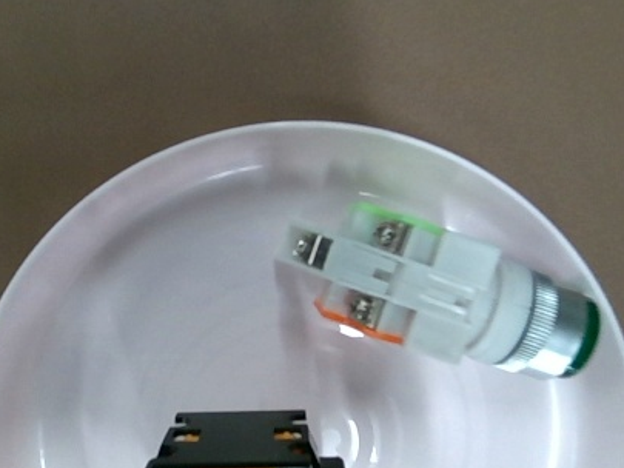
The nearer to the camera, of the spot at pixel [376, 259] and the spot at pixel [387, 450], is the spot at pixel [376, 259].
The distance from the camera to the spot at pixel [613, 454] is 6.6 inches.
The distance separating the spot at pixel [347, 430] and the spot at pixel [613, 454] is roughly 2.9 inches.
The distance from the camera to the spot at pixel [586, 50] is 6.9 inches.
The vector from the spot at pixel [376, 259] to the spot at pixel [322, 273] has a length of 0.5 inches.
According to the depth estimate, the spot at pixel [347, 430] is 6.8 inches from the camera.
